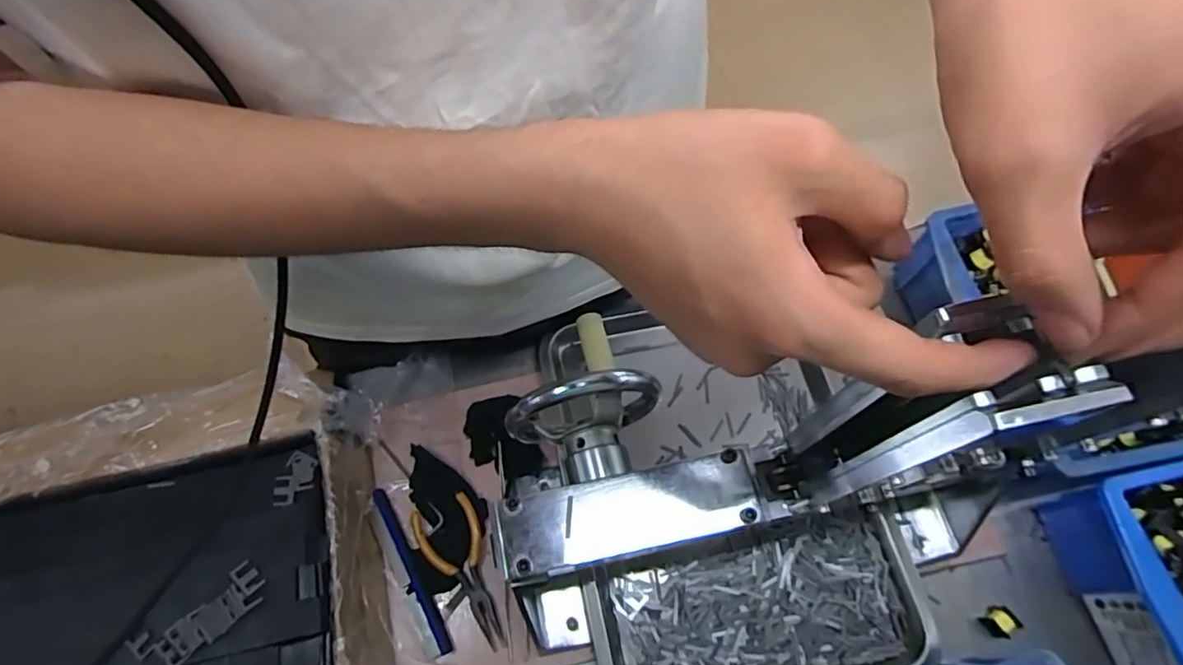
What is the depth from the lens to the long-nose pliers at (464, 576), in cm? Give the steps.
Edge pixels: (457, 492), (495, 650)
True size parallel to the image plane: about 13.3 cm
Size in pixels = sqrt((495 - 457)^2 + (650 - 492)^2) = 163 px
Focal length: about 580 px
Depth = focal length * true size / size in pixels = 580 * 13.3 / 163 = 47.3 cm
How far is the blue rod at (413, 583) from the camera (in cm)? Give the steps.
Edge pixels: (375, 489), (445, 656)
True size parallel to the image plane: about 14.9 cm
Size in pixels = sqrt((445 - 375)^2 + (656 - 489)^2) = 181 px
Depth = focal length * true size / size in pixels = 580 * 14.9 / 181 = 47.7 cm
